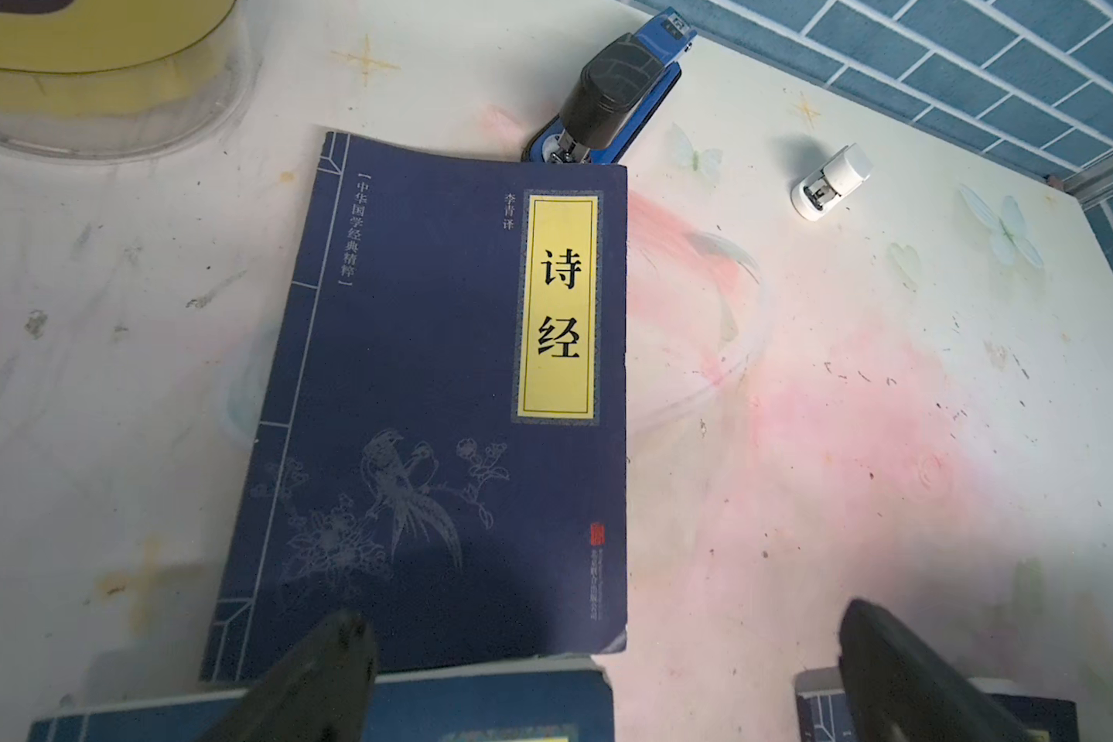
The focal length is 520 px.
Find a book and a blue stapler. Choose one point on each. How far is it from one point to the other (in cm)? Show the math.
Book: at (433, 503), depth ≈ 18.2 cm
Blue stapler: at (624, 83), depth ≈ 23.4 cm
Gap across the image ≈ 17.3 cm
Depth gap = 23.4 - 18.2 = 5.2 cm
Total distance = √(gap across the image² + depth gap²) = √(17.3² + 5.2²) = 18.1 cm
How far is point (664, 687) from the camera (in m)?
0.20
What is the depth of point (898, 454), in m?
0.31
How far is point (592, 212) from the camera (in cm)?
22.4
